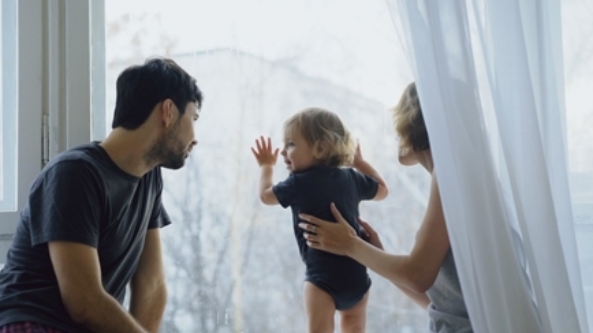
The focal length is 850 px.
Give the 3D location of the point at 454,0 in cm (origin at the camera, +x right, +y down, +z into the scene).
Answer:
(34, -36, 188)

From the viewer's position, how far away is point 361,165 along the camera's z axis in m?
2.24

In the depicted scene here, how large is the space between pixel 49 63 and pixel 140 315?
672mm

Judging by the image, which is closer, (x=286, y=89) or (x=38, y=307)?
(x=38, y=307)

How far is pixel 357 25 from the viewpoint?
2264mm

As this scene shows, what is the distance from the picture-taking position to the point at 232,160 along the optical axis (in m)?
2.21

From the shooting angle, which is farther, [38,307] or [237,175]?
[237,175]

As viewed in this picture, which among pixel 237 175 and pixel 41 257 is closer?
pixel 41 257

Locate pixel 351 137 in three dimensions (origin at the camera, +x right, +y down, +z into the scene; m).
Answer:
(0.14, -0.08, 2.22)

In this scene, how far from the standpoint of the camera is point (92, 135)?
2139 millimetres

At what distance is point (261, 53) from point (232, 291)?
62cm

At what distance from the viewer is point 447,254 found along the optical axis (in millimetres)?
2023

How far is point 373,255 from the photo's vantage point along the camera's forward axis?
6.65ft

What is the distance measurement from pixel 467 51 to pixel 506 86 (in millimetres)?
120

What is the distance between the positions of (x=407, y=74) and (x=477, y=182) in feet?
1.65

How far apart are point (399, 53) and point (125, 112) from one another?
76 centimetres

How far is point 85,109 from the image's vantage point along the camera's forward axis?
2.12 meters

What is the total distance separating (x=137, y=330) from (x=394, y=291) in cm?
75

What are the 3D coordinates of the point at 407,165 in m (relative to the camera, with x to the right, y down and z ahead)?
(0.28, 0.00, 2.18)

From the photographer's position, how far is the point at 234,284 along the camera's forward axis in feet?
7.28

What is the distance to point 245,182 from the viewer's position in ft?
7.27
